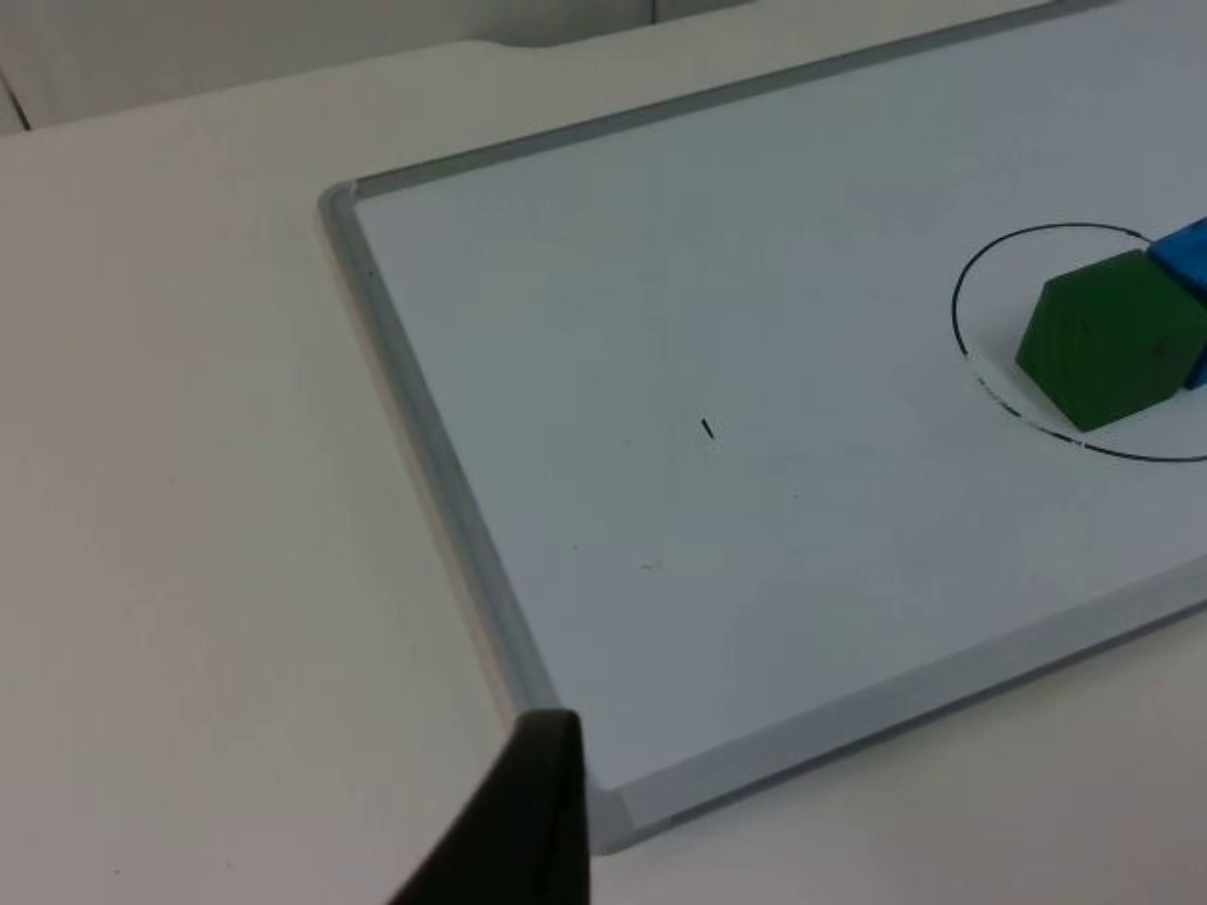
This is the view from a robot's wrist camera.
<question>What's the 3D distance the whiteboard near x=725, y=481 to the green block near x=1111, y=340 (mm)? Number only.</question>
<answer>165</answer>
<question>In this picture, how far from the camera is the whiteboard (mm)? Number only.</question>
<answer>486</answer>
